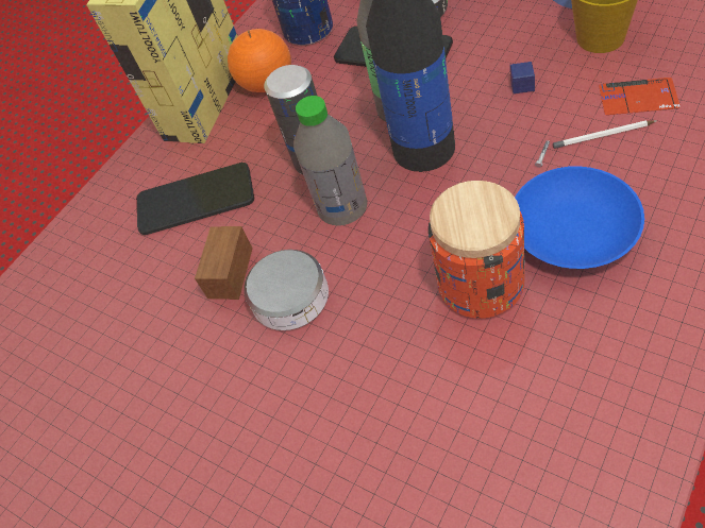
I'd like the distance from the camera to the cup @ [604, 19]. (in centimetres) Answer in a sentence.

The camera depth at the cup @ [604, 19] is 86.8 cm.

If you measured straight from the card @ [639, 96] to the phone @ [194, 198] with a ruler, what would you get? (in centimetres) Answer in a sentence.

Between the card @ [639, 96] and the phone @ [194, 198], the distance is 55.1 cm.

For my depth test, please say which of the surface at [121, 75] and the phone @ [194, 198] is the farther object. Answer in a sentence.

As for the surface at [121, 75] and the phone @ [194, 198], the farther away is the surface at [121, 75].

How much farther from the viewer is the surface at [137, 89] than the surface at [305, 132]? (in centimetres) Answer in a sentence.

The camera's distance to the surface at [137, 89] is greater than its distance to the surface at [305, 132] by 16.4 cm.

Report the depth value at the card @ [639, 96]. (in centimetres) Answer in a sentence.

Measured from the camera, the card @ [639, 96] is 86.4 cm away.

